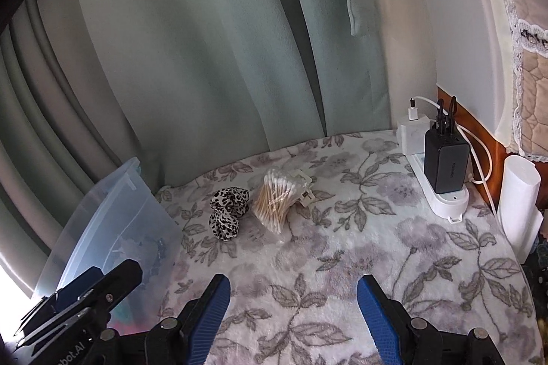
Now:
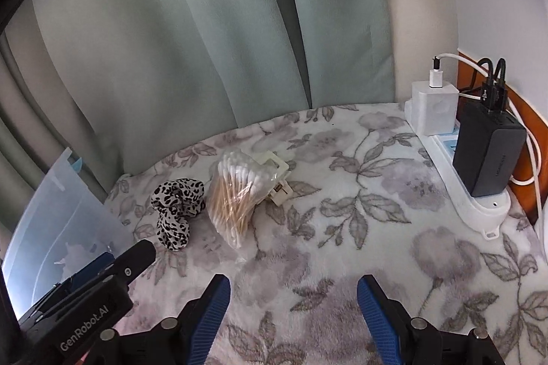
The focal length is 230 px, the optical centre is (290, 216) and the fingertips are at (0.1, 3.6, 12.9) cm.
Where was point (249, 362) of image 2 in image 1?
[287, 308]
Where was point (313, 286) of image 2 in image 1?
[331, 255]
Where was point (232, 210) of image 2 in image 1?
[275, 208]
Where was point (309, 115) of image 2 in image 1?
[324, 142]
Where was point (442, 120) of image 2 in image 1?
[419, 143]
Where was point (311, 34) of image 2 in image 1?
[325, 81]
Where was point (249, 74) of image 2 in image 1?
[280, 111]
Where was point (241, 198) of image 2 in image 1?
[282, 200]
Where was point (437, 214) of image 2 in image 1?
[415, 208]
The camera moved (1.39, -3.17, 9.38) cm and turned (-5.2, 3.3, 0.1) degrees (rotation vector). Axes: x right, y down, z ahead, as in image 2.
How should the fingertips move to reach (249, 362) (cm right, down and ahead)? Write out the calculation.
In image 1: (287, 308)
Lens distortion: too large to triangulate
Estimated depth ≈ 14.2 cm
Right of the camera ≈ -3.0 cm
Down from the camera ≈ 10.8 cm
Offset = (right, down, depth) − fingertips = (-3.0, 10.8, 14.2) − (0.1, 3.6, 12.9) = (-3.1, 7.2, 1.3) cm
Between the fingers? no
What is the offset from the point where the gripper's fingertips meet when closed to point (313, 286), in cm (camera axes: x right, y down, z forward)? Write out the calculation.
In image 1: (331, 255)
Lens distortion: small
Corrected for the turn = (331, 255) rotated by (5.2, -3.3, -0.1) degrees = (317, 233)
Parallax in y = 233 − 286 = -53 px
Pixels from centre = 233 − 216 = 17 px
Depth = (focal length × move down − pixels from centre × move ahead) / parallax = (230 × (-3.17) − 17 × 9.38) / (-53) = (-729.1 − 159.46) / (-53) = -888.56 / (-53) = 16.8 cm
Right of the camera ≈ 1.8 cm
Down from the camera ≈ 5.3 cm
Offset = (right, down, depth) − fingertips = (1.8, 5.3, 16.8) − (0.1, 3.6, 12.9) = (1.7, 1.7, 3.9) cm
Between the fingers? no
